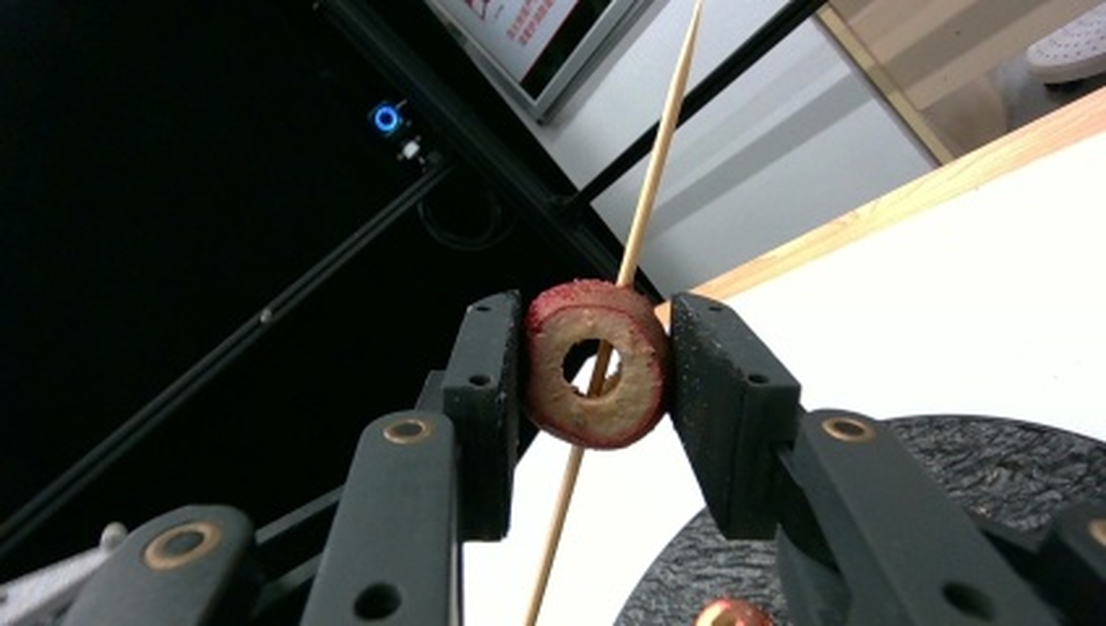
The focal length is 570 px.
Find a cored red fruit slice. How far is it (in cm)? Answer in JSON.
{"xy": [585, 309], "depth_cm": 10.8}
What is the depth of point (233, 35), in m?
1.403
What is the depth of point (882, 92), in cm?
128.7
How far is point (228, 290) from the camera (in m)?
1.262
